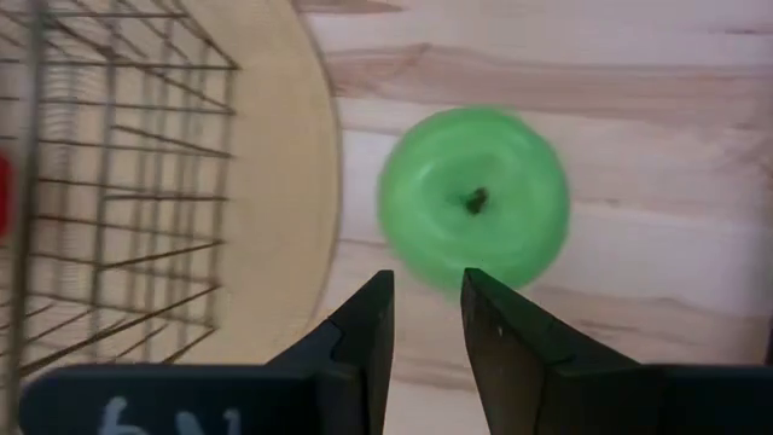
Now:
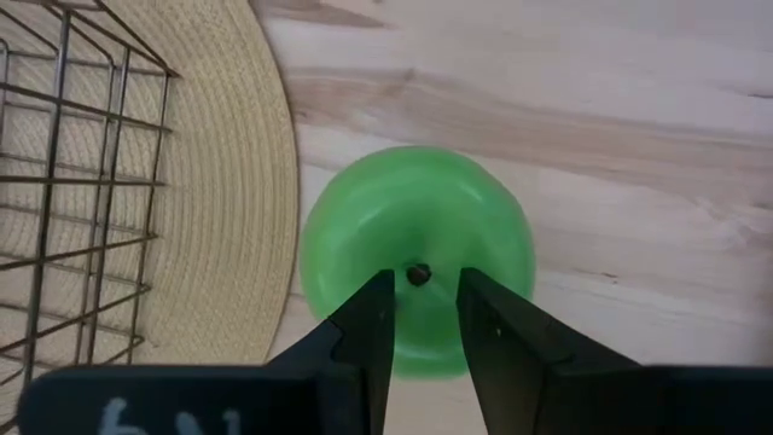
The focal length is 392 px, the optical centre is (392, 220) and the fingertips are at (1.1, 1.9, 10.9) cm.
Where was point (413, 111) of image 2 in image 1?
[432, 77]
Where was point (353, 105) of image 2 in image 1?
[381, 77]
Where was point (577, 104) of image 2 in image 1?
[575, 56]
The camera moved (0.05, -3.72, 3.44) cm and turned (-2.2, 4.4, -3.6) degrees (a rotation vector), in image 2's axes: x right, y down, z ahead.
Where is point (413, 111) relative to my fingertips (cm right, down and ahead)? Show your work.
Match in image 1: (432, 77)
Lens distortion: small
Corrected for the turn = (432, 77) rotated by (2.2, -4.4, 3.6) degrees = (412, 62)
Shift in y = 62 − 111 = -49 px
Pixels from centre = 62 − 220 = -158 px
Depth = (focal length × move down − pixels from centre × move ahead) ÷ shift = (392 × (-3.72) − (-158) × 3.44) ÷ (-49) = (-1458.24 − (-543.52)) ÷ (-49) = -914.72 ÷ (-49) = 18.7 cm
Right of the camera = (x − centre x) × depth ÷ focal length = (413 − 392) × 18.7 ÷ 392 = 1.0 cm
Down from the camera = (y − centre y) × depth ÷ focal length = (111 − 220) × 18.7 ÷ 392 = -5.2 cm
From the fingertips = (right, down, depth) − fingertips = (1.0, -5.2, 18.7) − (1.1, 1.9, 10.9) = (-0.1, -7.1, 7.8) cm
If I closed now, would that point be between the fingertips? no
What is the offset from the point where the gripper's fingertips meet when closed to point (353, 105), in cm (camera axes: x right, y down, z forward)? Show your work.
Match in image 1: (381, 77)
Lens distortion: small
Corrected for the turn = (381, 77) rotated by (2.2, -4.4, 3.6) degrees = (360, 58)
Shift in y = 58 − 105 = -47 px
Pixels from centre = 58 − 220 = -162 px
Depth = (focal length × move down − pixels from centre × move ahead) ÷ shift = (392 × (-3.72) − (-162) × 3.44) ÷ (-47) = (-1458.24 − (-557.28)) ÷ (-47) = -900.96 ÷ (-47) = 19.2 cm
Right of the camera = (x − centre x) × depth ÷ focal length = (353 − 392) × 19.2 ÷ 392 = -1.9 cm
Down from the camera = (y − centre y) × depth ÷ focal length = (105 − 220) × 19.2 ÷ 392 = -5.6 cm
From the fingertips = (right, down, depth) − fingertips = (-1.9, -5.6, 19.2) − (1.1, 1.9, 10.9) = (-3.0, -7.5, 8.3) cm
If I closed now, would that point be between the fingertips? no
